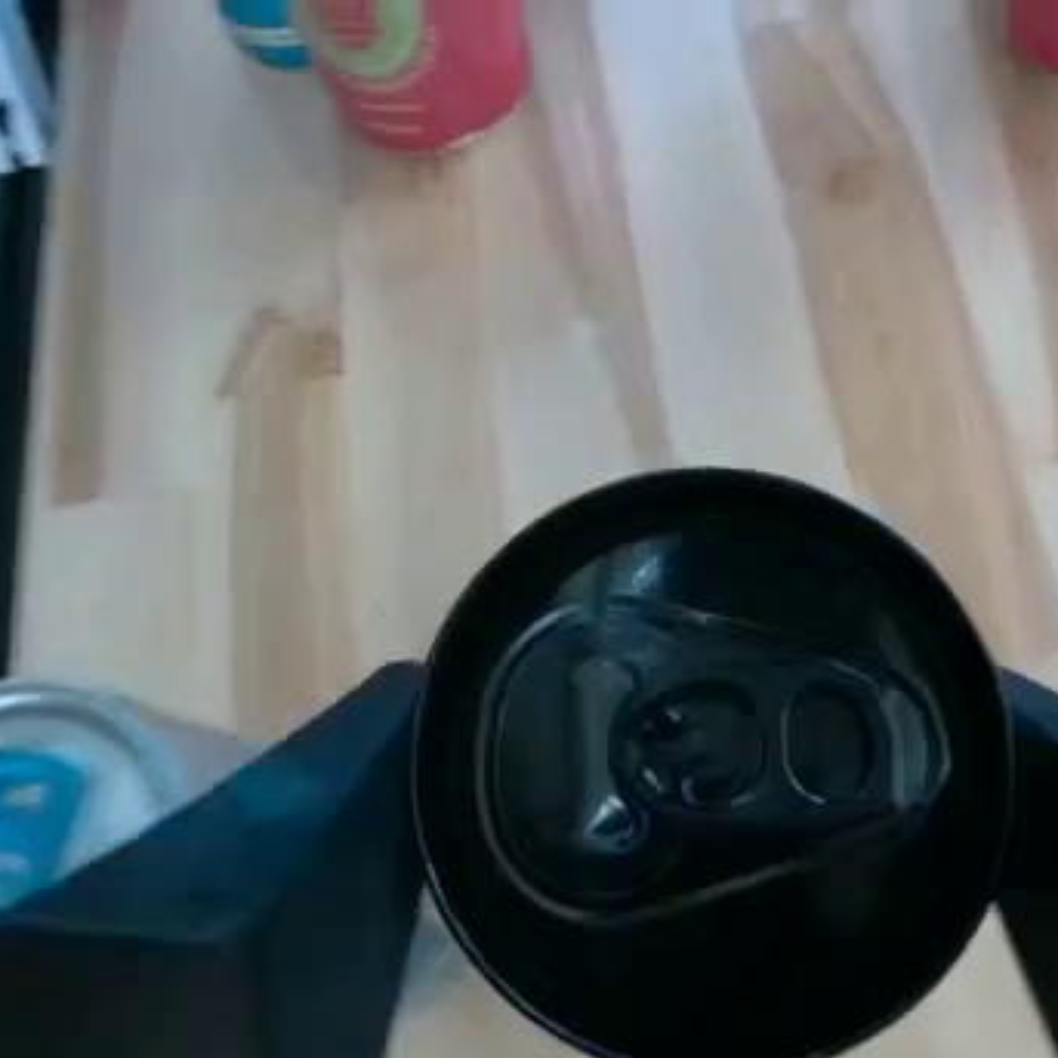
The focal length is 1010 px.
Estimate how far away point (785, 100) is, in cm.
31.3
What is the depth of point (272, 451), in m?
0.29
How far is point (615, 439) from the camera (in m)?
0.28
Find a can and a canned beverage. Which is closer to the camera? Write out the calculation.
Can: pixel (424, 60), depth ≈ 27.8 cm
Canned beverage: pixel (26, 772), depth ≈ 12.2 cm
Depths: 12.2 < 27.8
Closer: canned beverage
